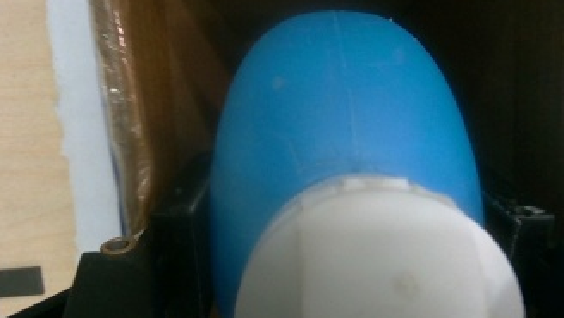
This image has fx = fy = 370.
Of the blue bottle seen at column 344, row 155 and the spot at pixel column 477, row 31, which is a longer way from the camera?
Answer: My answer is the spot at pixel column 477, row 31.
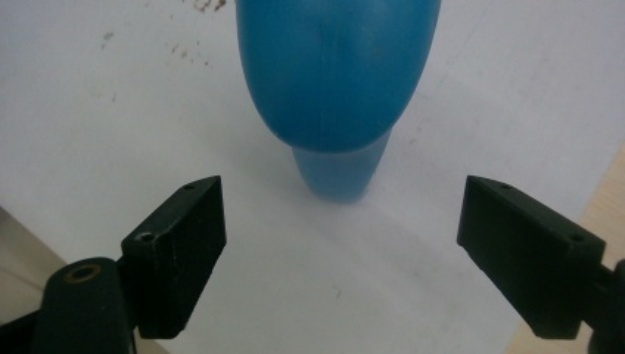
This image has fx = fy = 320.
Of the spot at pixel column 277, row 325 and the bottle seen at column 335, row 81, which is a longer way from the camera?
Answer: My answer is the spot at pixel column 277, row 325.
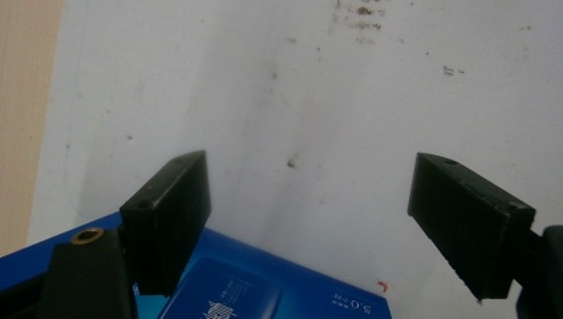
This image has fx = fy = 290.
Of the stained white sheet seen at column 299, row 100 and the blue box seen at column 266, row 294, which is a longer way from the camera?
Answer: My answer is the stained white sheet.
